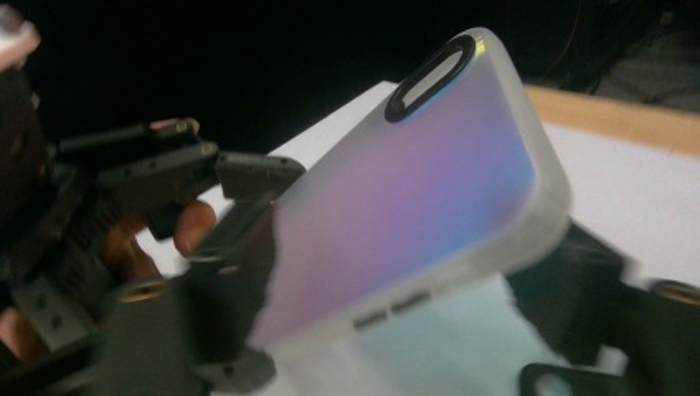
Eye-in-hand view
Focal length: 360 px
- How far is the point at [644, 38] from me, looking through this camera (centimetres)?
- Around 162.8 cm
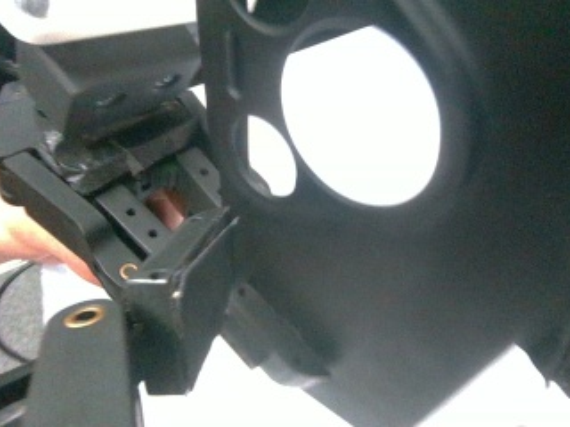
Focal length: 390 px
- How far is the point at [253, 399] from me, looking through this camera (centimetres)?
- Around 22.4 cm
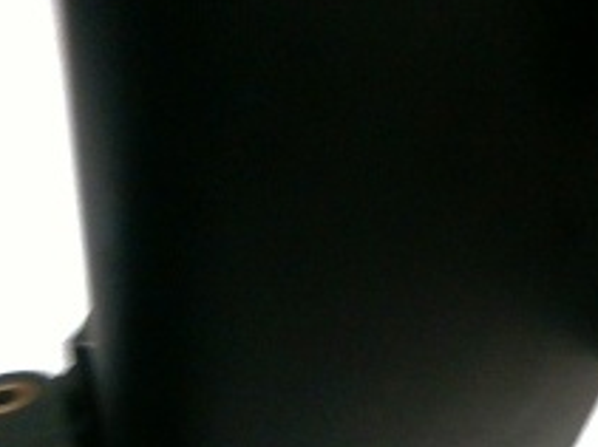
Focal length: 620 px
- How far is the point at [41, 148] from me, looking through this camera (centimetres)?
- Around 26.6 cm
